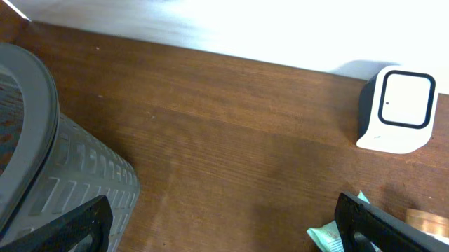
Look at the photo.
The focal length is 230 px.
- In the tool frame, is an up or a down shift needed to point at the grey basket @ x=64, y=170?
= down
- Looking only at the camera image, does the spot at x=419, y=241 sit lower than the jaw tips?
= yes
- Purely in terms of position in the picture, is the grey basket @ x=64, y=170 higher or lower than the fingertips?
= higher
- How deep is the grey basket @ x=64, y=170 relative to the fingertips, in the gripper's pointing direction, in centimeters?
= 7.9
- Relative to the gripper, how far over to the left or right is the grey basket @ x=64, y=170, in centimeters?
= left 13.1
